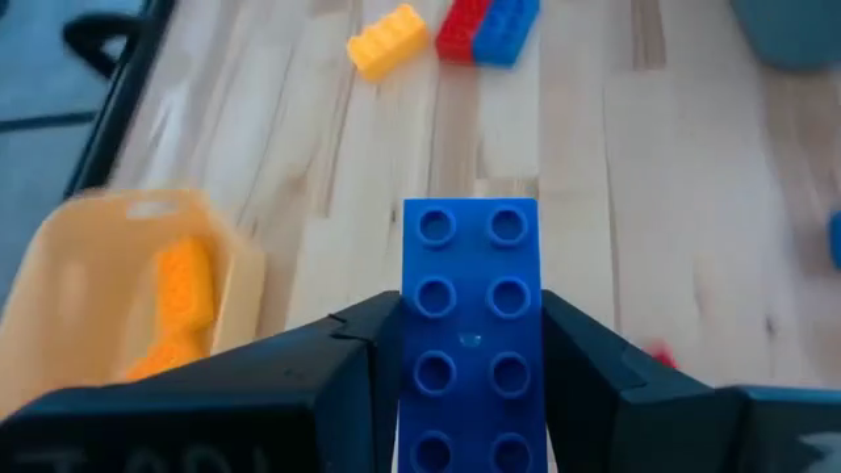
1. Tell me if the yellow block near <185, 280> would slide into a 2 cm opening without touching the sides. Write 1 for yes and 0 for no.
0
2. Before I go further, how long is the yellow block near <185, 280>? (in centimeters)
6.8
